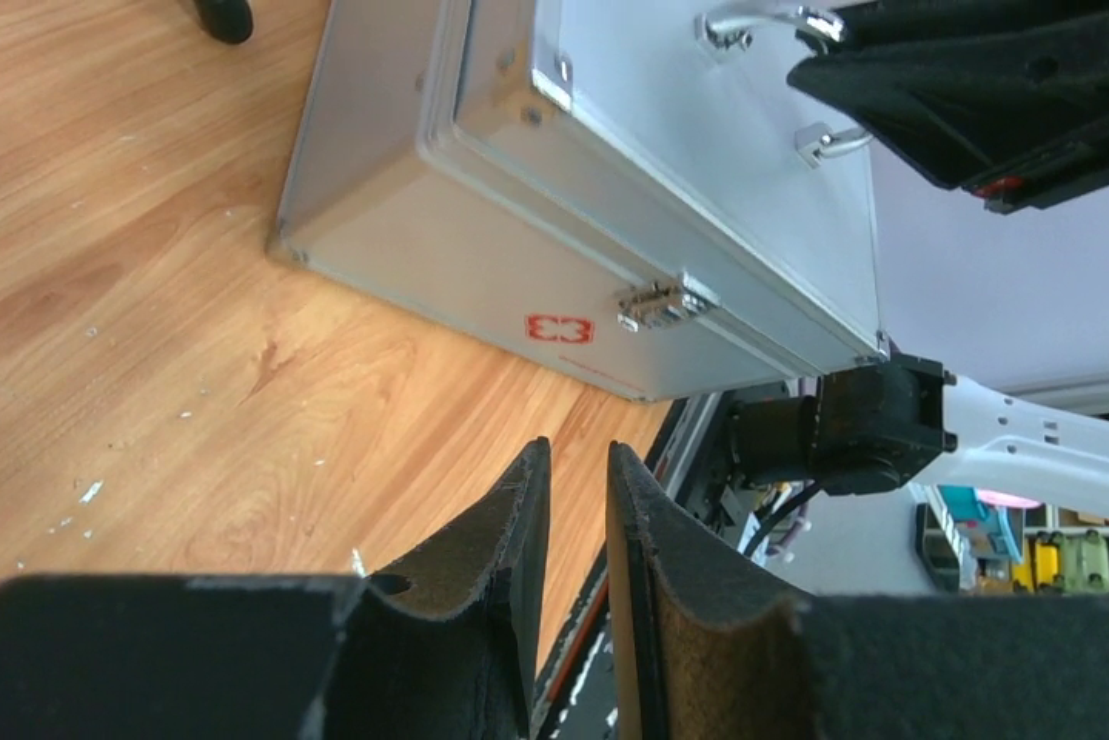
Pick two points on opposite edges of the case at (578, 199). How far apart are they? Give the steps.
Actual span ≈ 28.8 cm
Endpoints: (282, 199), (871, 199)
Span in the image = 871 - 282 = 589 px
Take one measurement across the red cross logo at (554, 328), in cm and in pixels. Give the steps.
Actual span ≈ 3.4 cm
Endpoints: (525, 326), (594, 332)
Span in the image = √((594 - 525)² + (332 - 326)²) = 69 px
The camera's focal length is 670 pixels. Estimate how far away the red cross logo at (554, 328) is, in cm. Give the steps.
Depth = focal length · actual span / span in the image = 670 · 3.4 / 69 = 33.0 cm
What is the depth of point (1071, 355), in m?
0.695
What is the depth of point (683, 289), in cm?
26.7
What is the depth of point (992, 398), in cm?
42.4
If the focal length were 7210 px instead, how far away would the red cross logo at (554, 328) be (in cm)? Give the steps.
Depth = focal length · actual span / span in the image = 7210 · 3.4 / 69 = 355.3 cm
